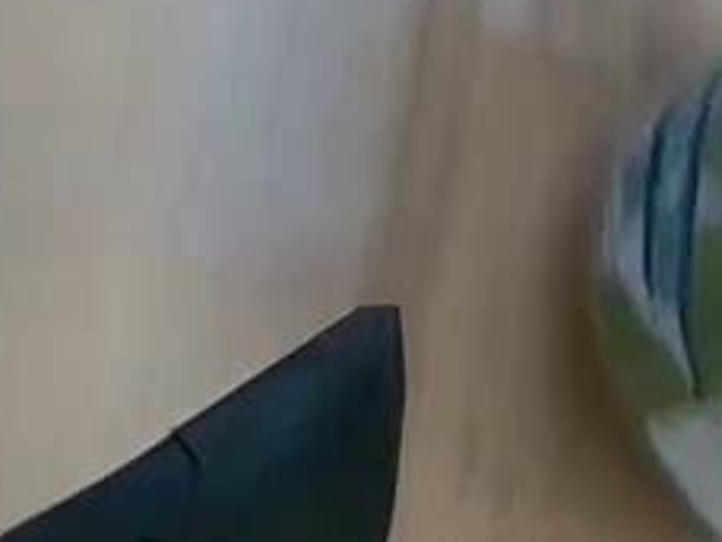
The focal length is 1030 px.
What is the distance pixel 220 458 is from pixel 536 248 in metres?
0.093

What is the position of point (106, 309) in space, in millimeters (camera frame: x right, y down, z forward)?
(-31, 4, 138)

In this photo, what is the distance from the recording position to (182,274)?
0.142 metres

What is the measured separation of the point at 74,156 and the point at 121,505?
8.2 centimetres

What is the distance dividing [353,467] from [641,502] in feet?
0.261

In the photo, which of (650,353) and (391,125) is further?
(391,125)

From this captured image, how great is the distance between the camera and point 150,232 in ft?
0.467

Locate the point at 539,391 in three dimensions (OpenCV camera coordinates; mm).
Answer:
(27, 18, 152)

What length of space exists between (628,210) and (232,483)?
8.4cm

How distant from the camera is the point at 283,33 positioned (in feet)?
0.514

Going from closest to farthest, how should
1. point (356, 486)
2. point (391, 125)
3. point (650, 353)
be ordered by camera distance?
point (356, 486)
point (650, 353)
point (391, 125)

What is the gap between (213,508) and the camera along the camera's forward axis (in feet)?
0.223

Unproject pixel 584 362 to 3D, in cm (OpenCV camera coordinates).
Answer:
(3.4, 1.4, 15.6)

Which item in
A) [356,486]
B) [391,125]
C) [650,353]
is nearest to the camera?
[356,486]

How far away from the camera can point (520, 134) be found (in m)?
0.164

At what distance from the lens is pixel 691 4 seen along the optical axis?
0.603 feet

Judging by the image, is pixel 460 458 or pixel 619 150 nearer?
pixel 460 458

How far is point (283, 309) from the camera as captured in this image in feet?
0.475

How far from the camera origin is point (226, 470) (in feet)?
0.238

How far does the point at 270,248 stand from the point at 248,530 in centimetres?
8.2

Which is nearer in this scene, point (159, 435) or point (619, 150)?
point (159, 435)

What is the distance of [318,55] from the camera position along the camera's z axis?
0.157 meters

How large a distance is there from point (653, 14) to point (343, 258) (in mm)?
78
